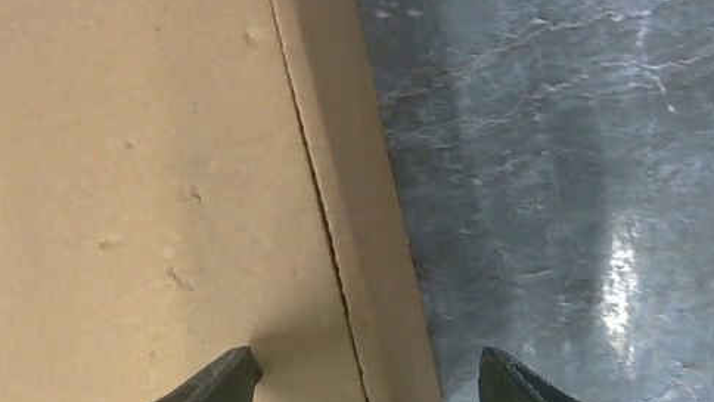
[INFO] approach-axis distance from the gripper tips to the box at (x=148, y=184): 0.036 m
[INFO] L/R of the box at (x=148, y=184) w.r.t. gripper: left
